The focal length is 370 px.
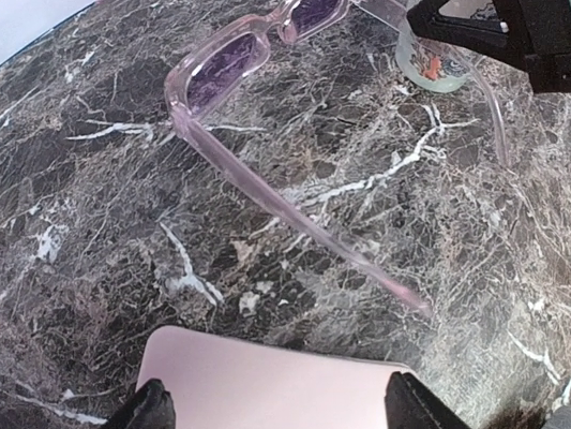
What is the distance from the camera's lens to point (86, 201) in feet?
0.830

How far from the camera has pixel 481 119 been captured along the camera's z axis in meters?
0.301

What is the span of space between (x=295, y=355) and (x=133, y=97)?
24.6 centimetres

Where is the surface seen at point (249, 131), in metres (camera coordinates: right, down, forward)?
(-0.028, -0.065, 0.281)

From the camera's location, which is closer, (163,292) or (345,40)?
(163,292)

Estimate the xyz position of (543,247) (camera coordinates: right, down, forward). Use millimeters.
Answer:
(218, 29, 257)

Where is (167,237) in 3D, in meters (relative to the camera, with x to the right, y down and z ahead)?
(-0.082, 0.016, 0.247)

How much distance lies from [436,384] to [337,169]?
0.170 m

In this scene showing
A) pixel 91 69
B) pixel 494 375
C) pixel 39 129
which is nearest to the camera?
pixel 494 375

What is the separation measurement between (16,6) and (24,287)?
0.317m

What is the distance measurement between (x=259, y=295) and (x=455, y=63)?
24.0 cm

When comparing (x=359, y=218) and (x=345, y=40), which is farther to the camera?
(x=345, y=40)

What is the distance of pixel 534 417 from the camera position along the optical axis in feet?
0.677

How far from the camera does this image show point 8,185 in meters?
0.254

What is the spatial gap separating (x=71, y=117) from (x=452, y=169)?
331mm

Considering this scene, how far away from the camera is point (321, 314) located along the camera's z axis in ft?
0.766

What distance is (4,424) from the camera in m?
0.185

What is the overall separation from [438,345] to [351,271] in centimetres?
8.1

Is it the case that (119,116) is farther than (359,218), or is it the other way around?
(119,116)

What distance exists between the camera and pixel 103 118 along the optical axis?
0.923 feet

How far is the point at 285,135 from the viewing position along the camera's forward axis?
11.08 inches

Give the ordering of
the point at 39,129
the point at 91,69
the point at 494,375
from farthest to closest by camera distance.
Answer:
the point at 91,69 > the point at 39,129 > the point at 494,375

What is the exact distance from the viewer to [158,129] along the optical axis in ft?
0.915
